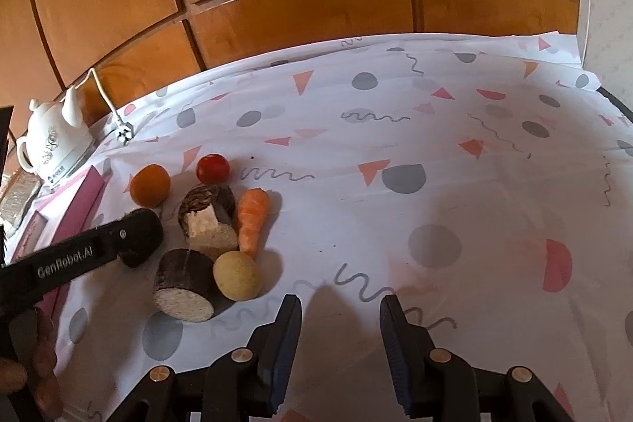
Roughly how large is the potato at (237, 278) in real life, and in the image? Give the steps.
True size ≈ 2.7 cm
Edges: (230, 251), (244, 301)
Size in pixels = √((244 - 230)² + (301 - 251)²) = 52 px
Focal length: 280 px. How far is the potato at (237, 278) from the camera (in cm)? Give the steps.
Distance from the camera = focal length · true size / size in pixels = 280 · 2.7 / 52 = 14.5 cm
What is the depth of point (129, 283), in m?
0.159
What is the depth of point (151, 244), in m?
0.175
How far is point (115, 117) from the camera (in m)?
0.320
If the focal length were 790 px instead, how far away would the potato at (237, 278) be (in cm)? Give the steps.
Distance from the camera = focal length · true size / size in pixels = 790 · 2.7 / 52 = 41.0 cm
